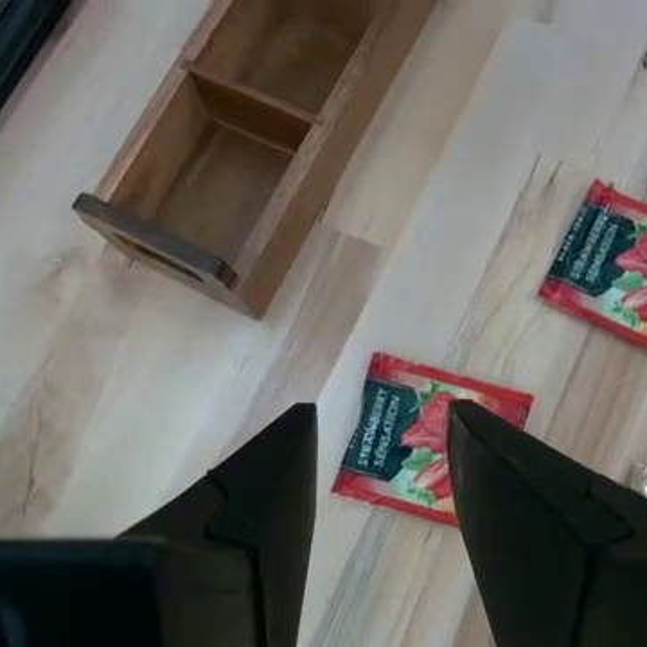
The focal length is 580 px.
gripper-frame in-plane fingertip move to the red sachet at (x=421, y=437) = 29 mm to the right, 77 mm down
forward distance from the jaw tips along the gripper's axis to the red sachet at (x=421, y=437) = 129 mm
